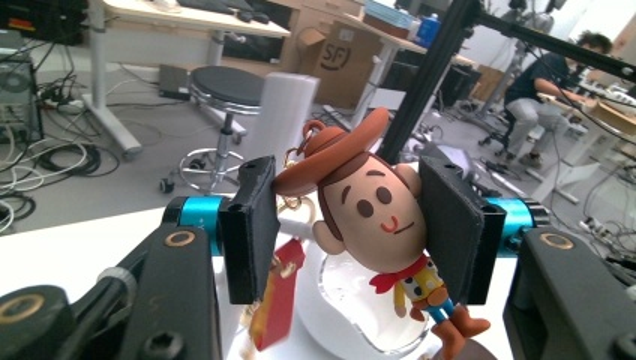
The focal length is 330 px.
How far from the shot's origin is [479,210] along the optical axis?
74 millimetres

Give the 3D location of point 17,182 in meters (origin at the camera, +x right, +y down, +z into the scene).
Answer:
(-1.030, 0.007, 1.105)

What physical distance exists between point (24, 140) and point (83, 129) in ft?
0.726

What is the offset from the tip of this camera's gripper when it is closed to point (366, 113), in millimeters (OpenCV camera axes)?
(355, -512, 2344)

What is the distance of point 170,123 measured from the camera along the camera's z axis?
1.742 metres

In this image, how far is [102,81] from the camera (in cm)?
146.8

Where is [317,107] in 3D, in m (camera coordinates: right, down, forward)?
(-0.009, -0.599, 2.681)

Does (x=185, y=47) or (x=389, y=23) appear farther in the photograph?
(x=389, y=23)

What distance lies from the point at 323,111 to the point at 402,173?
2587 mm

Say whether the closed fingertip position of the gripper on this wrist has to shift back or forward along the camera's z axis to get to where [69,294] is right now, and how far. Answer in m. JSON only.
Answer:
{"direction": "forward", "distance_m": 0.167}

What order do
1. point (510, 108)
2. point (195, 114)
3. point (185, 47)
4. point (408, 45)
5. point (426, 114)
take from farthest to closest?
point (426, 114)
point (510, 108)
point (408, 45)
point (195, 114)
point (185, 47)

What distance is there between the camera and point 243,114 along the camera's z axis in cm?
107.2

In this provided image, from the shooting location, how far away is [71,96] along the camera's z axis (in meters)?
1.582

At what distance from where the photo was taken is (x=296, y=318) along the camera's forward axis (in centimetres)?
32.0

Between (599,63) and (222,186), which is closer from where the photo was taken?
(599,63)

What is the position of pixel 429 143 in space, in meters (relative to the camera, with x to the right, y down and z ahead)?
(0.821, -0.272, 2.398)

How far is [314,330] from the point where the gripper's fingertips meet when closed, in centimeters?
20.4

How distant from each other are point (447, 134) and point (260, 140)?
3.414 metres

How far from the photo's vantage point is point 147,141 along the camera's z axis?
5.067ft

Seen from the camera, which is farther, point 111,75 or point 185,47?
point 111,75

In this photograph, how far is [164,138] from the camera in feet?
5.294

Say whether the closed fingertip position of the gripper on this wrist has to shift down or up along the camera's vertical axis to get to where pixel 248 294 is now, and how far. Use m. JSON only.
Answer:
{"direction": "down", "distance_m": 0.022}

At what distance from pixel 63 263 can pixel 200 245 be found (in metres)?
0.324

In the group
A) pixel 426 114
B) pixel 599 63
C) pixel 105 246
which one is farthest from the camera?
pixel 426 114

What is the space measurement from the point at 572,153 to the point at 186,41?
8.870ft

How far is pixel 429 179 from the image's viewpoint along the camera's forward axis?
0.097 m

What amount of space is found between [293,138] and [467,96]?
4.345 meters
